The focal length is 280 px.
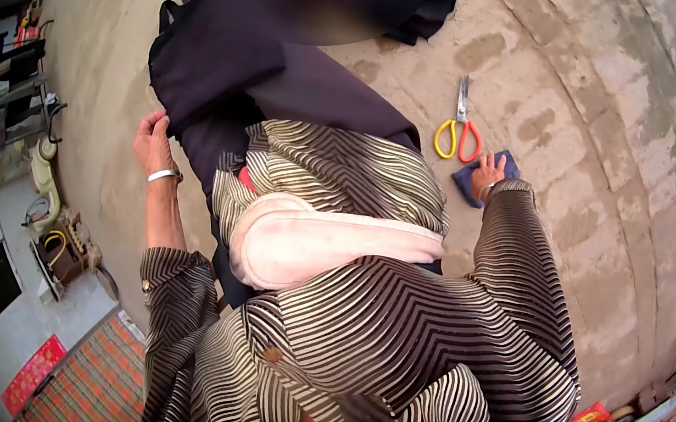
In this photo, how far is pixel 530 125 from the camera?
0.582 m

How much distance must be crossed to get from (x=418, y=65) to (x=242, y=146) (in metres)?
0.493

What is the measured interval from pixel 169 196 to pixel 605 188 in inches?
39.90

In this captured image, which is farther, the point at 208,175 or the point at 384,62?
the point at 384,62

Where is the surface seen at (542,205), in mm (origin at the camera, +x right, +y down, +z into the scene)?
(578, -13, 650)

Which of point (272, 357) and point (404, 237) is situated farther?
point (404, 237)

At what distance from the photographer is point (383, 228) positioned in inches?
11.02

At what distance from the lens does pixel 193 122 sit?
353 millimetres

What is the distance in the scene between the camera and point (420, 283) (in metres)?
0.216

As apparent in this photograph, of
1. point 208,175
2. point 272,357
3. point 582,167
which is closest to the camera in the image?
point 272,357

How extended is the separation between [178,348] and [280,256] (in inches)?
6.34

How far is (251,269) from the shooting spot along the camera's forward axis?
27.4 centimetres

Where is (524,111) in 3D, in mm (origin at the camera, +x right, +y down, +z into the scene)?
(469, -255, 571)

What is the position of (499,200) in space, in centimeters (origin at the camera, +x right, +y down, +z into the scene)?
(23.8, -1.4, 36.9)

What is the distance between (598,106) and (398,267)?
744 mm

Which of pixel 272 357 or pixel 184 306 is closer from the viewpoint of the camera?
pixel 272 357

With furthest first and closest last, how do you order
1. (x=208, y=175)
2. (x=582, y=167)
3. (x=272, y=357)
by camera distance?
1. (x=582, y=167)
2. (x=208, y=175)
3. (x=272, y=357)

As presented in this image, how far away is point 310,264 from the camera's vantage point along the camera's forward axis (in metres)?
0.261

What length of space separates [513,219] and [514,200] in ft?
0.221

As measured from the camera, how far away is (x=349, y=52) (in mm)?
665

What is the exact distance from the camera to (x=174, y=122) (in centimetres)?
36.7

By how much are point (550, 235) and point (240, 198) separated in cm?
80.0

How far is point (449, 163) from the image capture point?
0.691 metres
